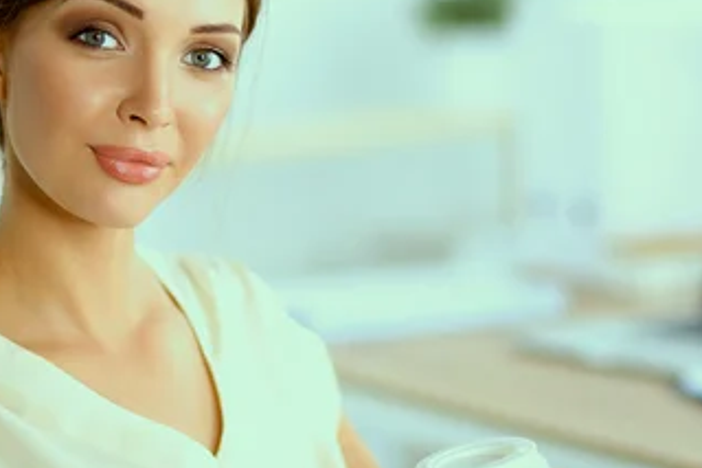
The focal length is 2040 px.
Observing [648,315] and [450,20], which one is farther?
[450,20]

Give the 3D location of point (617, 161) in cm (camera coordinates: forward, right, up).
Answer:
(338, 44, 12)

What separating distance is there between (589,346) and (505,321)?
1.07ft

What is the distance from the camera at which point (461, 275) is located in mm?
2921

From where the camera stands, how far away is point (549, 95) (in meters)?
4.49

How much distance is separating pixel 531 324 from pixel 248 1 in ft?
4.13

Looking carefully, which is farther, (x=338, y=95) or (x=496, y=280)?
(x=338, y=95)

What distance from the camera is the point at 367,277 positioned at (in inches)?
116

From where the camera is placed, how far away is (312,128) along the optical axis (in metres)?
3.96

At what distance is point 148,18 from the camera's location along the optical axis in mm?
1372

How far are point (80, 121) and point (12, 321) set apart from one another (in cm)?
16

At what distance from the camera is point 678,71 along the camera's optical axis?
337cm

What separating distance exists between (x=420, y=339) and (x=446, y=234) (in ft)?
5.97

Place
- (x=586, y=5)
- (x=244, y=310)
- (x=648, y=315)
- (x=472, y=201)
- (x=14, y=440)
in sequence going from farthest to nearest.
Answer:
(x=472, y=201) → (x=586, y=5) → (x=648, y=315) → (x=244, y=310) → (x=14, y=440)

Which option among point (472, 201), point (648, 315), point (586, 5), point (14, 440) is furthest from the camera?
point (472, 201)

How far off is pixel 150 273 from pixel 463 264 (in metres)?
1.52

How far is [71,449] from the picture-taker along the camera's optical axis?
137 centimetres

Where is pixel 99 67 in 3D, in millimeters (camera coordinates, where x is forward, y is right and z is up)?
(1370, -169, 112)

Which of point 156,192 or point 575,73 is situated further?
point 575,73

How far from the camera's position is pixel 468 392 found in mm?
2261

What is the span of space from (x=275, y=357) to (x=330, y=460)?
9 cm

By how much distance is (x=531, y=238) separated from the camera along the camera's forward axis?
3148 millimetres

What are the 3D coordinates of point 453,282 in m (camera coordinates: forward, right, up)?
(2.83, 0.14, -0.07)
